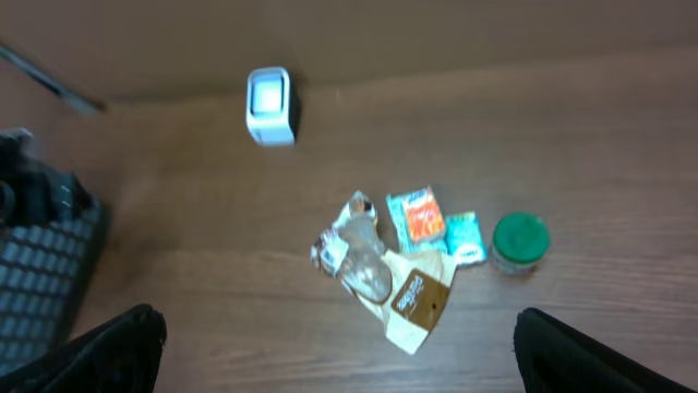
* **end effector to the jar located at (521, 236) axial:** 31.8cm.
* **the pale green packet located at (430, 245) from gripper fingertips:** 44.7cm.
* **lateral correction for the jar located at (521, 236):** 22.2cm to the right.
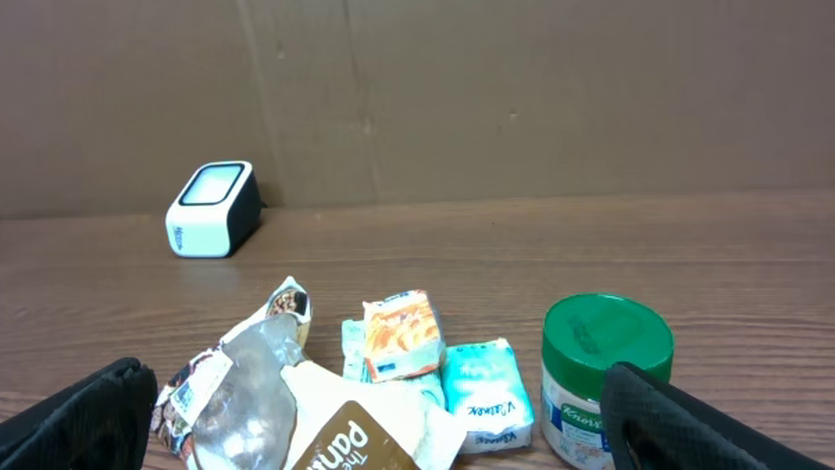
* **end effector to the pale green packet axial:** 15.0cm.
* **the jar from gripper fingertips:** 19.2cm.
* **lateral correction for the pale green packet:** 2.5cm to the right.
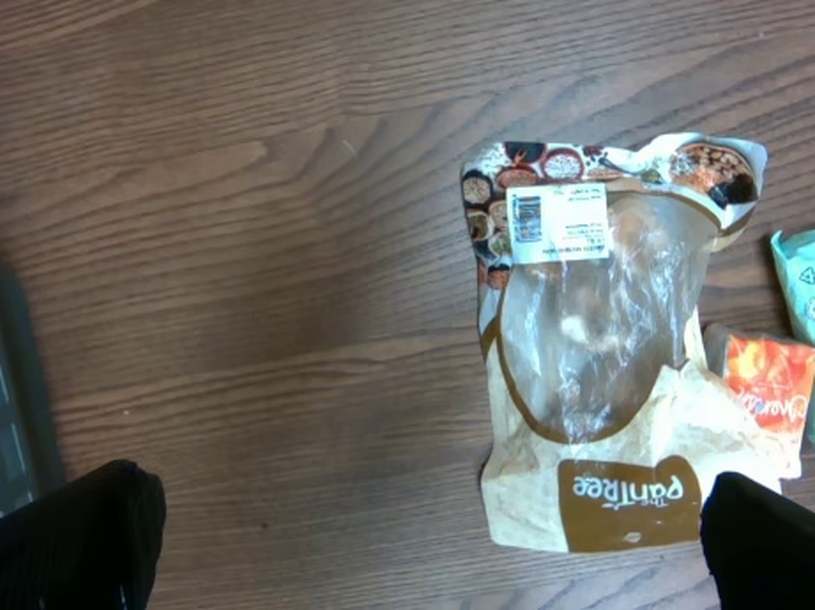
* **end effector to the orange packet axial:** 17.7cm.
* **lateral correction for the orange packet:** 17.4cm to the right.
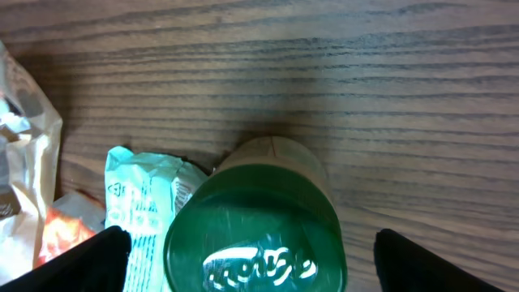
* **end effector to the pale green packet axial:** 6.7cm.
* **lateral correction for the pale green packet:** 6.6cm to the left.
